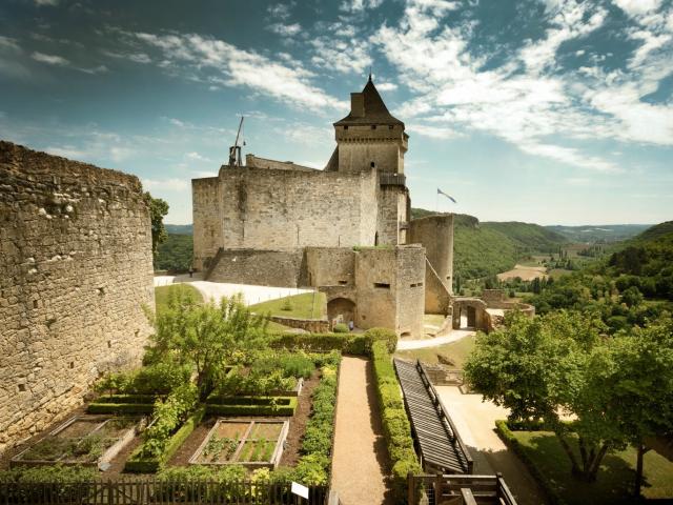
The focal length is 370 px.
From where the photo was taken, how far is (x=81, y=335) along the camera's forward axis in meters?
10.8

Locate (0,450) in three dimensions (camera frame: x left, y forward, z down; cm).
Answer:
(769, 850, 453)

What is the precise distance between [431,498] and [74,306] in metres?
10.8

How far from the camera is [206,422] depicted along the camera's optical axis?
11.6 m

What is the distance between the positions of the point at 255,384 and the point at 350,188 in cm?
2010

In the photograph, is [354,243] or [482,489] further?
[354,243]

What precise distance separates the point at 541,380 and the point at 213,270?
22954 mm

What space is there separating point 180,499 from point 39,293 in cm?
605

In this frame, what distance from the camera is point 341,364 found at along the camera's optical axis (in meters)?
17.9

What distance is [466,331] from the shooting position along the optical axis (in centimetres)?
3145

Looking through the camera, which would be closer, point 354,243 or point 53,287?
point 53,287

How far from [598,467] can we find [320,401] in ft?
32.9

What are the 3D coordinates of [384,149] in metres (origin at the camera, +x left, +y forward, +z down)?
(-4.75, 36.88, -10.18)

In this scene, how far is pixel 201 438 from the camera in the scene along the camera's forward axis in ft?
34.9

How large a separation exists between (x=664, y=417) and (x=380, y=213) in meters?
26.6

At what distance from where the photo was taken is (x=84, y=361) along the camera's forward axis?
1107cm

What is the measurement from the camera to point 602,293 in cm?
5984

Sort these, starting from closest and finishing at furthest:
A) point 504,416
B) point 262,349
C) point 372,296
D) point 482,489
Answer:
1. point 482,489
2. point 262,349
3. point 504,416
4. point 372,296

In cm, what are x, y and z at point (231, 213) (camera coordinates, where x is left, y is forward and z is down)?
(812, 2884, -306)

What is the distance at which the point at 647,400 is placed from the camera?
9.52 metres

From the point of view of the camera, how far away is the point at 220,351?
1216 centimetres

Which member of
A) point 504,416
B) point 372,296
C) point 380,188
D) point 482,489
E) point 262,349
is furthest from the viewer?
point 380,188
